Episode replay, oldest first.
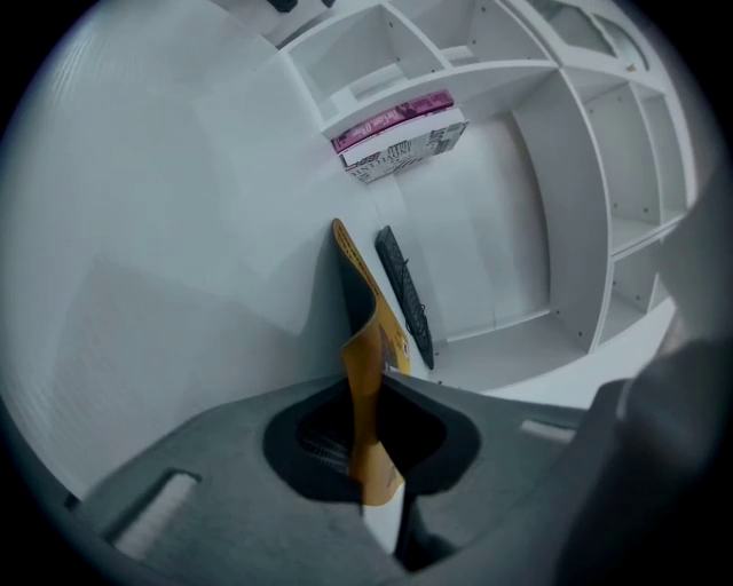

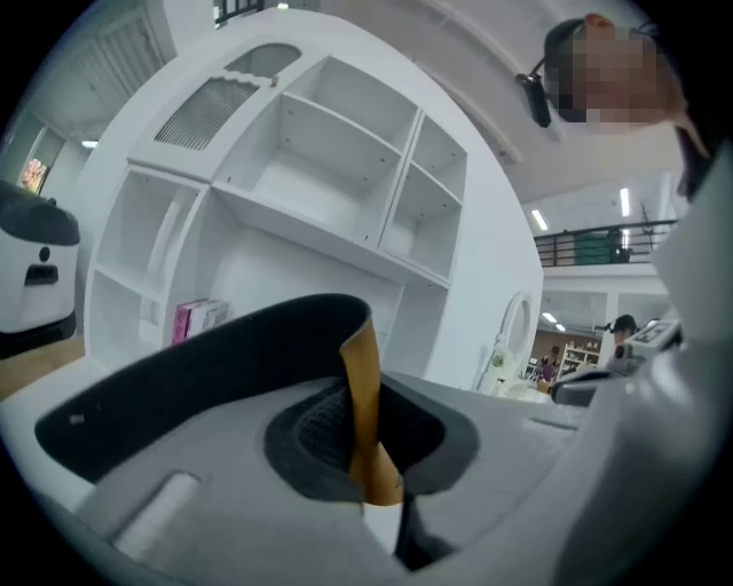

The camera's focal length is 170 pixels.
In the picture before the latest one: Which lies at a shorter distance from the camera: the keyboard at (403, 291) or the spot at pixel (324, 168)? the spot at pixel (324, 168)
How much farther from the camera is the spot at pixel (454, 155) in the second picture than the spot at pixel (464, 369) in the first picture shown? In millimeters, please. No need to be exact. 113 millimeters
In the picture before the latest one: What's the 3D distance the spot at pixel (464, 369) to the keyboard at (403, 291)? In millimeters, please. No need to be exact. 362 millimeters
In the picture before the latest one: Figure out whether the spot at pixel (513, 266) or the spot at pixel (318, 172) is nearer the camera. the spot at pixel (318, 172)
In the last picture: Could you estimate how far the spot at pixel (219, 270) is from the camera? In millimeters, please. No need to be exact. 478 millimeters
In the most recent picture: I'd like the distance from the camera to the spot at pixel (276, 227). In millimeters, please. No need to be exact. 431 millimeters
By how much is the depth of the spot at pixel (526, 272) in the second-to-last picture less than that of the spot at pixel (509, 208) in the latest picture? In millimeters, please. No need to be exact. 674 millimeters
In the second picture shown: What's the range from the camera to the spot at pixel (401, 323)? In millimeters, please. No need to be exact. 694 millimeters
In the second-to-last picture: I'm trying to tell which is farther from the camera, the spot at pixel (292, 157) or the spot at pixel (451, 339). the spot at pixel (451, 339)
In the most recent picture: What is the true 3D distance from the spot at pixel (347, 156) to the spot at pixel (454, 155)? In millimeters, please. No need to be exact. 490 millimeters
